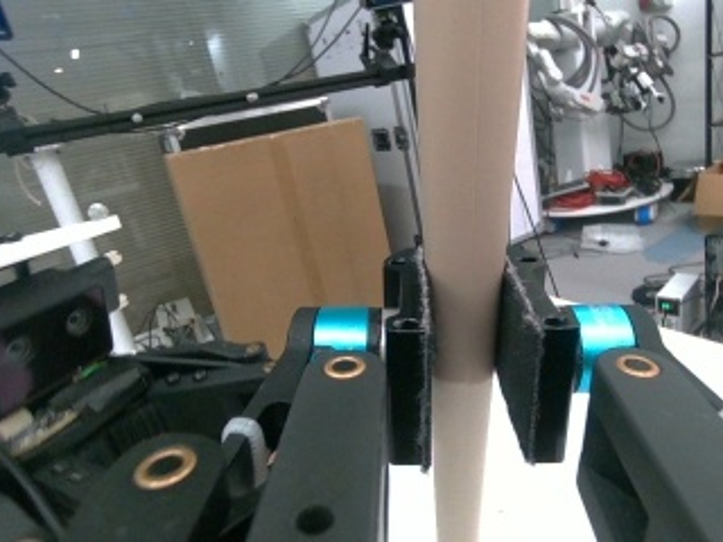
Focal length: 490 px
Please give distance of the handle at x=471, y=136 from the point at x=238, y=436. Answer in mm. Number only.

57

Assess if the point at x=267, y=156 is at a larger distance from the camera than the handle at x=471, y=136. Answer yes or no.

Yes.

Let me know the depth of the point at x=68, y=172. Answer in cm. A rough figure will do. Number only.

239

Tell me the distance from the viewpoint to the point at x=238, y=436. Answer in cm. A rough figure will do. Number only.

6

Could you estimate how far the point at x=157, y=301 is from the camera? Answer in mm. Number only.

2634

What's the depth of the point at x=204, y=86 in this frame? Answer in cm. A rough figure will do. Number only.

258

